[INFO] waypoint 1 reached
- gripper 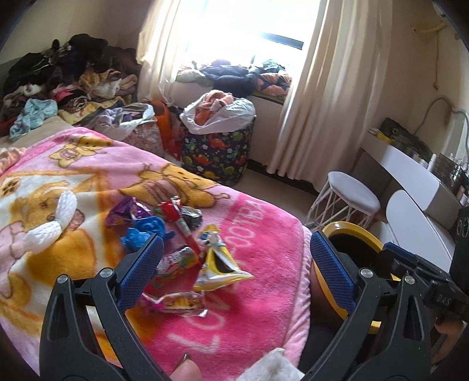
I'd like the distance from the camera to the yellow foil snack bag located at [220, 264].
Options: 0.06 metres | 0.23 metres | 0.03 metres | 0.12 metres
0.23 metres
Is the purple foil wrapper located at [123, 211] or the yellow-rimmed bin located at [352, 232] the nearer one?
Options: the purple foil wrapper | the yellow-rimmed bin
the purple foil wrapper
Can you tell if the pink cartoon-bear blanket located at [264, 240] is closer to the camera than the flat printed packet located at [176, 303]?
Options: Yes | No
No
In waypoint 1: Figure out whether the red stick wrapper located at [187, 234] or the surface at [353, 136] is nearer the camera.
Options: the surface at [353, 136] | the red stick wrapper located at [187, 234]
the red stick wrapper located at [187, 234]
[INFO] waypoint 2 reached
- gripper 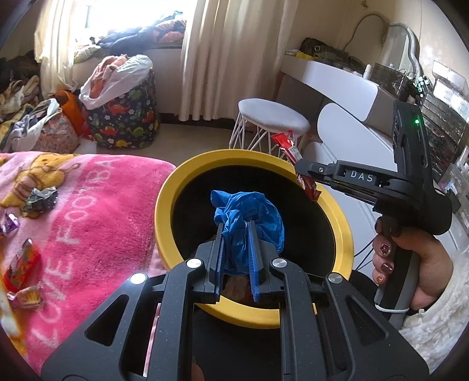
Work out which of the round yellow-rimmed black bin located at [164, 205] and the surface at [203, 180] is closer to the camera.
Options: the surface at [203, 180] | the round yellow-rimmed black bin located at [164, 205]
the round yellow-rimmed black bin located at [164, 205]
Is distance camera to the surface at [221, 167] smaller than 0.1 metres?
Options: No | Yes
No
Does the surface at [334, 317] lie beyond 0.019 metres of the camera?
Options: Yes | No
Yes
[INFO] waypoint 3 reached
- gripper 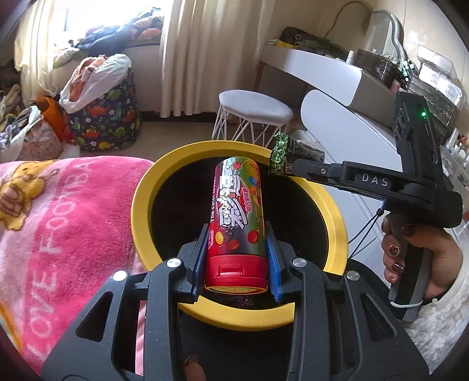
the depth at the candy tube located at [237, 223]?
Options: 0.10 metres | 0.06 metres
0.10 metres
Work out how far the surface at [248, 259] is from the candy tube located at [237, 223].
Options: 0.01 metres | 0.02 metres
0.02 metres
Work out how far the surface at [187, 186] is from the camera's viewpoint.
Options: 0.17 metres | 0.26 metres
0.26 metres
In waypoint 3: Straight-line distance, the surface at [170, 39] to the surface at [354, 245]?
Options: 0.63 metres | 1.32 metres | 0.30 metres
1.32 metres
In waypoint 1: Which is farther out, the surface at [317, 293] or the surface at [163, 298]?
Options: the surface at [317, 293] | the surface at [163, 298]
the surface at [317, 293]
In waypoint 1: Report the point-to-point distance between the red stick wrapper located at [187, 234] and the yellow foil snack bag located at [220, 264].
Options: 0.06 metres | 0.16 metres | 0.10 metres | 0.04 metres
0.06 metres
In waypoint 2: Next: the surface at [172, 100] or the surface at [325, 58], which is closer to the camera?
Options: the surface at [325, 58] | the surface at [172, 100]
the surface at [325, 58]
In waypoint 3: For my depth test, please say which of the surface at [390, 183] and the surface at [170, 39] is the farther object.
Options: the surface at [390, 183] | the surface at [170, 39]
the surface at [170, 39]
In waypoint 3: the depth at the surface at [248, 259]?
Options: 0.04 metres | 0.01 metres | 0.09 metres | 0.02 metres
0.09 metres
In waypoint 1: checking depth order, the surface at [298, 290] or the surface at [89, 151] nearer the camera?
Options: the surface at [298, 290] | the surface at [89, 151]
the surface at [298, 290]
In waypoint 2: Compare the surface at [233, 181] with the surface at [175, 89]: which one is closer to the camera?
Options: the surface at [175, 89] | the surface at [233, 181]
the surface at [233, 181]
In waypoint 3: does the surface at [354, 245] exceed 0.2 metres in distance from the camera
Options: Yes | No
Yes
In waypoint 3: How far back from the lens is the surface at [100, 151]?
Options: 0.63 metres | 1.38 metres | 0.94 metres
0.94 metres
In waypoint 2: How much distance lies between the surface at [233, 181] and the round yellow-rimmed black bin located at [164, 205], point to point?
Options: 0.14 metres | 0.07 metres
0.14 metres
